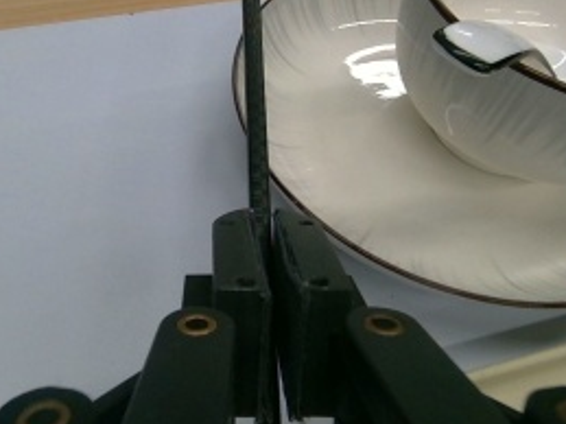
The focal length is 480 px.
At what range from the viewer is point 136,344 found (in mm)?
153

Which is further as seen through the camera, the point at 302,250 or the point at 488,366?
the point at 488,366

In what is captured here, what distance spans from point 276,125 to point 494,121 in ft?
0.264

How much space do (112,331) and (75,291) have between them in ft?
0.067

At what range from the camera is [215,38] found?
0.243 metres

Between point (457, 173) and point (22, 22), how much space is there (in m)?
0.248

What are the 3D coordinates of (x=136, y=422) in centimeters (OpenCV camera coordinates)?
(-1.6, 2.3, 4.9)

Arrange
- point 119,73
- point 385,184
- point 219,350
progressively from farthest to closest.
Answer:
point 119,73 > point 385,184 > point 219,350

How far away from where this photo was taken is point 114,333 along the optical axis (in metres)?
0.153

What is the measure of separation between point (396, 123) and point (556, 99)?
0.262 feet

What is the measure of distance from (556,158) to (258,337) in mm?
123

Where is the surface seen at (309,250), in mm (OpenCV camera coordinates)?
(4, 7, 85)

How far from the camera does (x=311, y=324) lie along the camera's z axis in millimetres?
74

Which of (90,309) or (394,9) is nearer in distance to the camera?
(90,309)

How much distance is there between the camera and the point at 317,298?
0.074 meters

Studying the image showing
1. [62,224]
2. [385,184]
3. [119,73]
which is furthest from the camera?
[119,73]

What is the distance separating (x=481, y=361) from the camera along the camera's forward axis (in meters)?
0.169

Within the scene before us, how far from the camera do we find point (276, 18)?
21.5 centimetres

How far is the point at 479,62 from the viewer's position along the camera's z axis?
4.66 inches

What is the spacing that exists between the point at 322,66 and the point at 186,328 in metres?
0.183

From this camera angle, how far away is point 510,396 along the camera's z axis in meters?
0.159

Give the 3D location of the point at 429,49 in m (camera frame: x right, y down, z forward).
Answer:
(0.045, -0.051, 0.159)
